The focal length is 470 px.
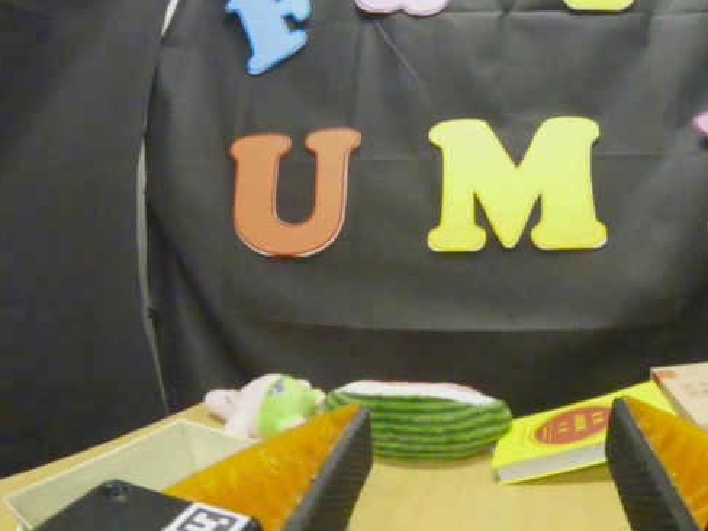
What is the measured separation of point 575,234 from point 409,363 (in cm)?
43.8

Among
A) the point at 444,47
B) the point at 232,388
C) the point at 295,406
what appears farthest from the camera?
the point at 232,388

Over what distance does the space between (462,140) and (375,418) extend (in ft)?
2.04

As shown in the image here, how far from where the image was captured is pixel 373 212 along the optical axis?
943 mm

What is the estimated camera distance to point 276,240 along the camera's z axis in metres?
1.01

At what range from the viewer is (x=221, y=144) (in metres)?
1.08

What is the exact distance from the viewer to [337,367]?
3.190 feet

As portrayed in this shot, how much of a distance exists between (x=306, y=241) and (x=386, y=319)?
0.25 metres

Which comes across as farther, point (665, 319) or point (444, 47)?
point (444, 47)

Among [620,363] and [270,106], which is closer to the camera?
[620,363]

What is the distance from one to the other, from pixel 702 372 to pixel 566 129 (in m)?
0.60

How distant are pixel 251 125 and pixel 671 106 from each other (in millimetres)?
931

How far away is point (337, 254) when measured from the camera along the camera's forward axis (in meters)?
0.97

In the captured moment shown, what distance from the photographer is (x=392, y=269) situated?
3.059 ft

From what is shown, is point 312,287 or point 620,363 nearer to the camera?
point 620,363

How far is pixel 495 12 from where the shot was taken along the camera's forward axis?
2.766ft

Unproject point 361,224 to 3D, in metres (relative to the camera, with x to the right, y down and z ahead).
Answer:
(0.015, -0.095, 0.951)

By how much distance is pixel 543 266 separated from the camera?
2.740ft

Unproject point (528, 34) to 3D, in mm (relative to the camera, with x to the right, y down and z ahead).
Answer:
(339, -560, 819)

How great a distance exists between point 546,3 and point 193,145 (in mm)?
900

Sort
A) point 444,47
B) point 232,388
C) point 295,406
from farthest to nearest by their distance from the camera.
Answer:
point 232,388 → point 444,47 → point 295,406

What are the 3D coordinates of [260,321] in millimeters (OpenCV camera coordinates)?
(-214, 142, 1026)

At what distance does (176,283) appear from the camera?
111.7 cm
